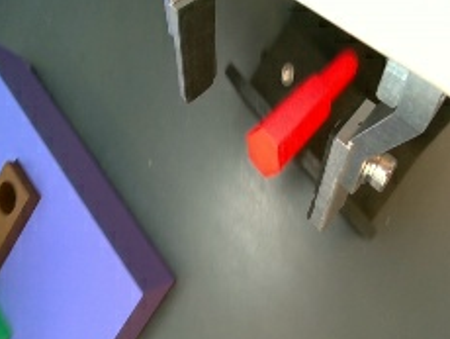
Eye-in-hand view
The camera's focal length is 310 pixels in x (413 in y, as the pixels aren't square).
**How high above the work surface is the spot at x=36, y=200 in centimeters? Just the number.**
5.6

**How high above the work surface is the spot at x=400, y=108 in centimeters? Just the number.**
14.0

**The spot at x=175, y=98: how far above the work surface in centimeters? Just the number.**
0.0

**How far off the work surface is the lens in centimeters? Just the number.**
23.8

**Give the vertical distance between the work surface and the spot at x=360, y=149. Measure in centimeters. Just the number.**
12.8

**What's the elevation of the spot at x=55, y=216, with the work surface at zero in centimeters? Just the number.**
5.3

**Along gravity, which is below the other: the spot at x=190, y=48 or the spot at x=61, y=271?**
spot at x=61, y=271

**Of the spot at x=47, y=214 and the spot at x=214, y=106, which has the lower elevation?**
spot at x=214, y=106

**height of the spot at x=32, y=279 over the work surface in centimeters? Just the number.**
5.3

